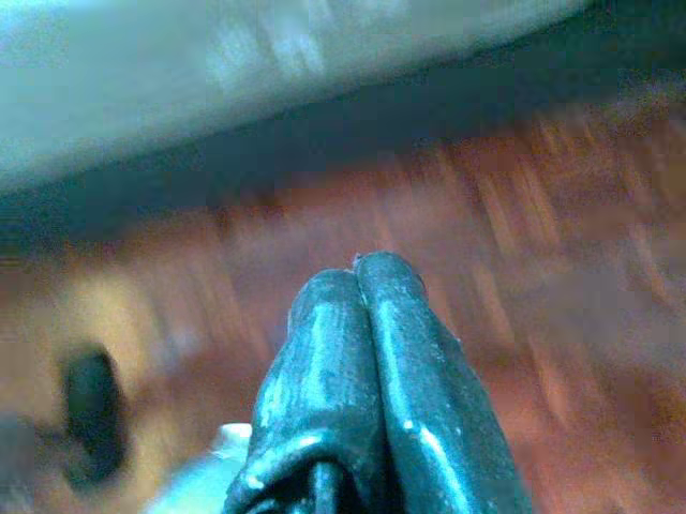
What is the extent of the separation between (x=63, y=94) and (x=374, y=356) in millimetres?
405

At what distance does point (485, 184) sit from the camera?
66.2 centimetres

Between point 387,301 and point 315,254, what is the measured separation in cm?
58.5

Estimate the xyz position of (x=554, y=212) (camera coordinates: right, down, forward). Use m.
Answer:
(0.330, -0.059, 0.662)

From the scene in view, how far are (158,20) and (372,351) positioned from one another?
13.46 inches

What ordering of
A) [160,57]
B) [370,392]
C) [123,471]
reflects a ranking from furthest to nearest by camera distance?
1. [123,471]
2. [160,57]
3. [370,392]

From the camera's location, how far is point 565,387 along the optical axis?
63.0 centimetres

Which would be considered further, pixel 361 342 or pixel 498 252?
pixel 498 252

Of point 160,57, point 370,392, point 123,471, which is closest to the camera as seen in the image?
point 370,392

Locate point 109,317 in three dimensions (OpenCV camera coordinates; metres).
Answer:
(-0.358, 0.103, 0.656)

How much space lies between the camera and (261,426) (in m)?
0.06

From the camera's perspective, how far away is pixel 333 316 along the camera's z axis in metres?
0.07

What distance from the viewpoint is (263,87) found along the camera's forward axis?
43.5 centimetres

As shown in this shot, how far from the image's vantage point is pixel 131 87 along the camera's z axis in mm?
372

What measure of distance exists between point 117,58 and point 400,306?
36.4 cm

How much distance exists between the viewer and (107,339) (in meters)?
0.65

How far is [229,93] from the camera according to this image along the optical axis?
0.43 m

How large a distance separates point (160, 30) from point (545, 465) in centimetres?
71.1

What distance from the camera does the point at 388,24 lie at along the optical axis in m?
0.40

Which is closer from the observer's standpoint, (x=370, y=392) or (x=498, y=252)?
(x=370, y=392)

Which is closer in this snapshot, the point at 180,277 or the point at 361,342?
the point at 361,342

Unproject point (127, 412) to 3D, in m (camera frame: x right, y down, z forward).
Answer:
(-0.326, 0.246, 0.645)

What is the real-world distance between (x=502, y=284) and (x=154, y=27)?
1.802ft
